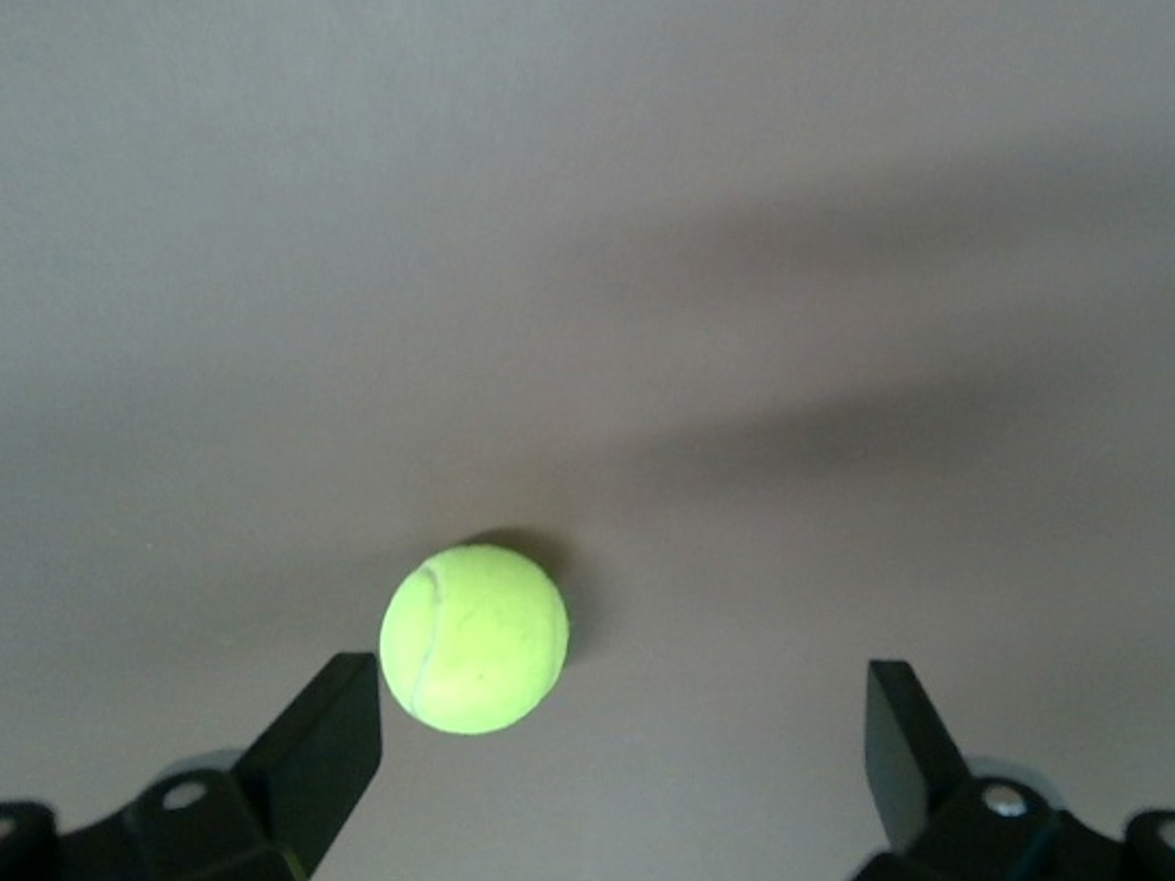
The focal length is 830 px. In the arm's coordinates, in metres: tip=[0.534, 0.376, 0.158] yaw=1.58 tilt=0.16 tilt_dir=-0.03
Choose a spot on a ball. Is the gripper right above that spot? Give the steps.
Ball: pixel (475, 624)
Where the gripper would land: (654, 414)
Gap right in the image ~ -0.059 m
Gap up in the image ~ -0.053 m
Image right, in the arm's axes = (cos(yaw), sin(yaw)) = (cos(1.58), sin(1.58)) = (-0.009, 1.000)
Image up, in the arm's axes = (-sin(yaw), cos(yaw)) = (-1.000, -0.009)
Move = gap right * image right + gap up * image up = -0.059 * (-0.009, 1.000) + (-0.053) * (-1.000, -0.009) = (0.054, -0.059) m
Goal = tip + move = (0.534, 0.376) + (0.054, -0.059) = (0.588, 0.317) m
Length of the move = sqrt(0.054**2 + (-0.059)**2) = 0.080 m
Lined up (within 0.02 m)? 0.080 >= 0.02, so no
